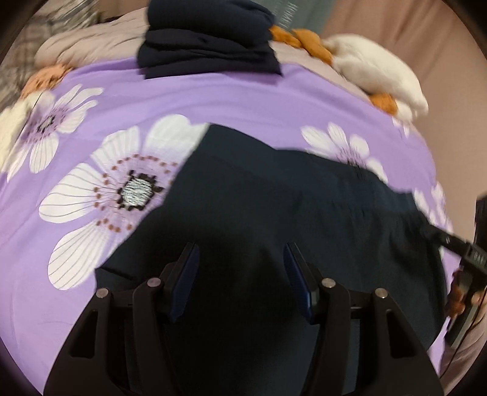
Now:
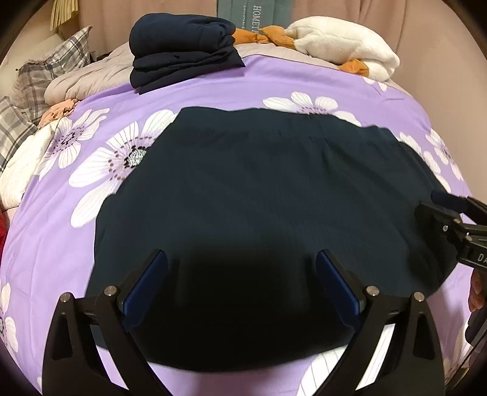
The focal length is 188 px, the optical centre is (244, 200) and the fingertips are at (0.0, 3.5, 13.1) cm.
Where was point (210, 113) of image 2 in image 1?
[247, 143]
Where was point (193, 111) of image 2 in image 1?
[224, 134]
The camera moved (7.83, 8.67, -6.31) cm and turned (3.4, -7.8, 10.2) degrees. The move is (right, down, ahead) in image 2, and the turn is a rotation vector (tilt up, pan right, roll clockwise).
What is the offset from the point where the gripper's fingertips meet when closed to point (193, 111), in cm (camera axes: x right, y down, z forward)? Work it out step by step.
Same point in image 1: (224, 134)
Lens distortion: too large to triangulate
Estimated depth: about 28.3 cm
Right of the camera: about -8.5 cm
Down from the camera: about -14.8 cm
Offset = (right, down, depth) - fingertips = (-8.5, -14.8, 28.3) - (0.0, 3.5, 13.1) = (-8.5, -18.3, 15.2) cm
Is that point where the fingertips would close? no
